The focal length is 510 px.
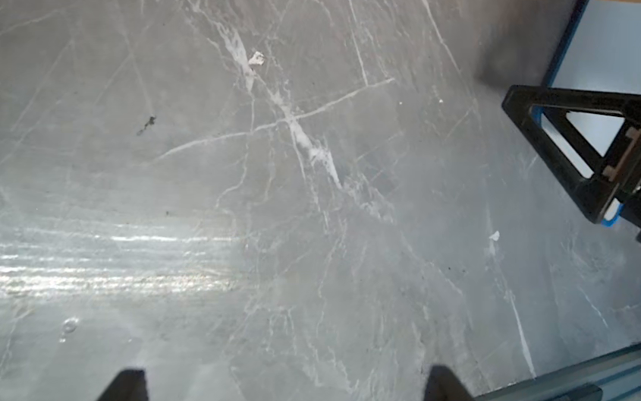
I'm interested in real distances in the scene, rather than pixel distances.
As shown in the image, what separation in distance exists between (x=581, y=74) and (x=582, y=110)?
0.14m

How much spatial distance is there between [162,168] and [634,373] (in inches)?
26.67

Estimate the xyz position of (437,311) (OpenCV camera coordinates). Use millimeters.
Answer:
(76, 66, 363)

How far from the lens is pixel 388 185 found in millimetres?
297

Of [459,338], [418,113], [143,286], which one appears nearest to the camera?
[143,286]

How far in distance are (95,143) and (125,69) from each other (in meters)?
0.03

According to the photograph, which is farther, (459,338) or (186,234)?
(459,338)

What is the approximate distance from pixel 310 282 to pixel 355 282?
35 millimetres

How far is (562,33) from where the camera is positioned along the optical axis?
374 mm

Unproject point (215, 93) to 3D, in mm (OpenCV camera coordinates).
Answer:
(-45, -43, 209)

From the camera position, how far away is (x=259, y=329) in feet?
0.87

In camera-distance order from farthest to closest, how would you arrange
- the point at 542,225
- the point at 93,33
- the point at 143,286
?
the point at 542,225, the point at 143,286, the point at 93,33

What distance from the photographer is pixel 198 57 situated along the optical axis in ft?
0.65

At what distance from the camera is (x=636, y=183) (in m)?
0.26

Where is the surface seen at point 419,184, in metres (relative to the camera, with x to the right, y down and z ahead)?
(0.059, -0.011, 0.314)

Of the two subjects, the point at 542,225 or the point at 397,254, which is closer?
the point at 397,254

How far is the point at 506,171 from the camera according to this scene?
14.70 inches

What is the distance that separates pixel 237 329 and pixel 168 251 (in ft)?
0.19

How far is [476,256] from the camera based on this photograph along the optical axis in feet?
1.24

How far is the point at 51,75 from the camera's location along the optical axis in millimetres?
167

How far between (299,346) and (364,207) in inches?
3.02

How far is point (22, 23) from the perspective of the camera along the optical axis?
0.16m

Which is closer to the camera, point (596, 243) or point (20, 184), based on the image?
point (20, 184)
